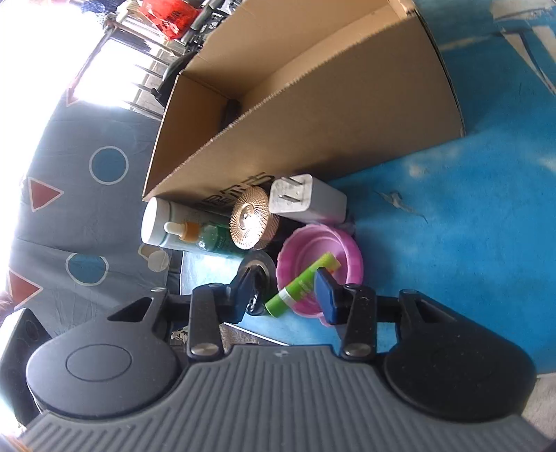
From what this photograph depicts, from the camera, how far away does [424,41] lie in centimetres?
8.4

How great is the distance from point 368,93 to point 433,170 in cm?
8.5

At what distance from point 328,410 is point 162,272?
1.45m

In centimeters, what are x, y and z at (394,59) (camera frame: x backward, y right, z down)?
(-9.7, 5.2, -7.1)

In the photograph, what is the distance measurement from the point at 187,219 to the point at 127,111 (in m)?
1.41

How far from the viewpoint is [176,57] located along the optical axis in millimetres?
1547

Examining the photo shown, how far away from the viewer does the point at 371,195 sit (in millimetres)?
200

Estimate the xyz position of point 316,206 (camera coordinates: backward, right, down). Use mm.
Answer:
(-187, 24, -5)

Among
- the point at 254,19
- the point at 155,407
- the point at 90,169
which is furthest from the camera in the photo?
the point at 90,169

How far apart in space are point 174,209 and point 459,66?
1.029 ft

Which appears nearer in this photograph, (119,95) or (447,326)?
(447,326)

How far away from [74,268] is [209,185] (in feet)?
3.95

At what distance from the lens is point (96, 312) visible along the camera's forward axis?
0.97 meters

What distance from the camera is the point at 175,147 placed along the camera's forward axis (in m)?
0.32

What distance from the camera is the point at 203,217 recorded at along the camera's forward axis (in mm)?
288

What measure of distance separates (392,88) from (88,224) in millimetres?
1387

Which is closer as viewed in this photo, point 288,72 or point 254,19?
point 254,19

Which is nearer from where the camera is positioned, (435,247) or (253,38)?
(435,247)

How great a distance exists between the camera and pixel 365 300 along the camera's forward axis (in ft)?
0.26

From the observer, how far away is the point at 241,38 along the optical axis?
288 millimetres

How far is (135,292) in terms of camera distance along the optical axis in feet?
3.79

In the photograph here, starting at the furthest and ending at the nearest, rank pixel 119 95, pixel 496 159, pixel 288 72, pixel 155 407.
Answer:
pixel 119 95
pixel 288 72
pixel 496 159
pixel 155 407

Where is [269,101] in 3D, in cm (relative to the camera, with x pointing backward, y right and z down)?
(-12.9, -0.7, -5.9)
